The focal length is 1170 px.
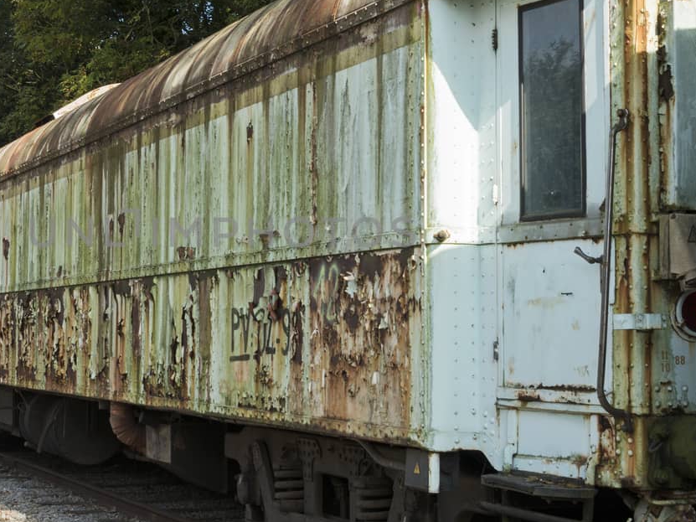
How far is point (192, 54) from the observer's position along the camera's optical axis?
836 cm

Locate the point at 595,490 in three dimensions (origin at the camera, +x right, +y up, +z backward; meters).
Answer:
(0.96, -0.89, -4.73)

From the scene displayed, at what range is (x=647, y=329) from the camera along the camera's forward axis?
4670mm

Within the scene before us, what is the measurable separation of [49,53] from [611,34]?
16342mm

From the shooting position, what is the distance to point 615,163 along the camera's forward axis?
4.79 meters

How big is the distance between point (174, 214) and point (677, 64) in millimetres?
4219

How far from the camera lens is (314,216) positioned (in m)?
6.35

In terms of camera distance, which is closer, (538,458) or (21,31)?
(538,458)

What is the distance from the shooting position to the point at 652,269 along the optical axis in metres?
4.71

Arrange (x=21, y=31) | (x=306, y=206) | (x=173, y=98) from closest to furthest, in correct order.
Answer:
1. (x=306, y=206)
2. (x=173, y=98)
3. (x=21, y=31)

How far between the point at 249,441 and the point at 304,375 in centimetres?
127

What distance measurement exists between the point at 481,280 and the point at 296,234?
152 cm

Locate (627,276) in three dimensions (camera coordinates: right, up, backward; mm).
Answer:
(1085, -60, -4725)

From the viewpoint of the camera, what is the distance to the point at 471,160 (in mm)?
5380

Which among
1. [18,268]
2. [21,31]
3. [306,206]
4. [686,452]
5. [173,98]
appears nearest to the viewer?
[686,452]

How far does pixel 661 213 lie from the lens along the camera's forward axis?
15.5ft

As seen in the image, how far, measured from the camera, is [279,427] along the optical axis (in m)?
6.69

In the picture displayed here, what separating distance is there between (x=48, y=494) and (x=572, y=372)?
7.32 m

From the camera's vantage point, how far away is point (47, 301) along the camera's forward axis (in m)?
10.8

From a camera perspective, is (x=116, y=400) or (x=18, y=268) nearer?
(x=116, y=400)

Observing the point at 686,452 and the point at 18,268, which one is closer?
the point at 686,452

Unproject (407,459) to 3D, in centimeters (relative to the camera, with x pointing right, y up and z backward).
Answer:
(27, -92, -549)

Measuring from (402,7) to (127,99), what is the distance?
4212 millimetres
